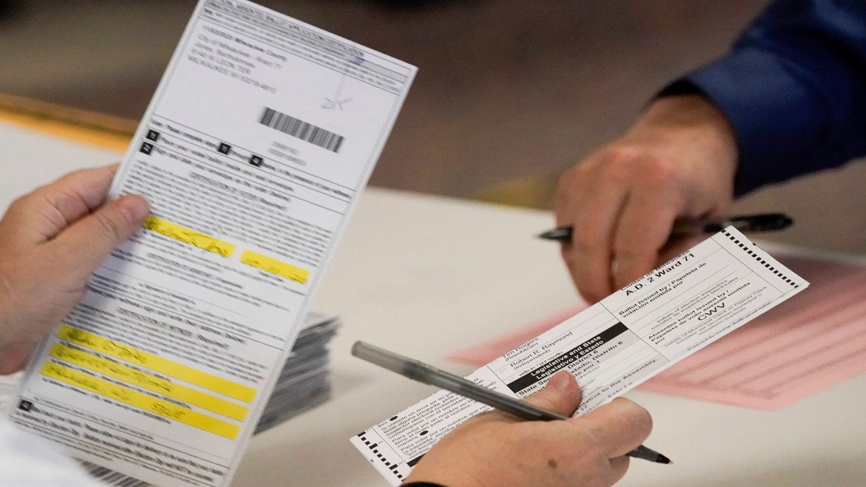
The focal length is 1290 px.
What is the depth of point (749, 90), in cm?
78.8
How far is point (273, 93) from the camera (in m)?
0.594
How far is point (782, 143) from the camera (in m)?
0.802
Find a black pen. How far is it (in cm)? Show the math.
Location: (471, 391)
Opposite edges: (352, 347), (668, 461)
Size in the image = √((668 − 352)² + (461 − 347)²) = 336 px
True size ≈ 14.2 cm
Distance = focal length × true size ÷ size in the image = 1290 × 14.2 ÷ 336 = 54.5 cm
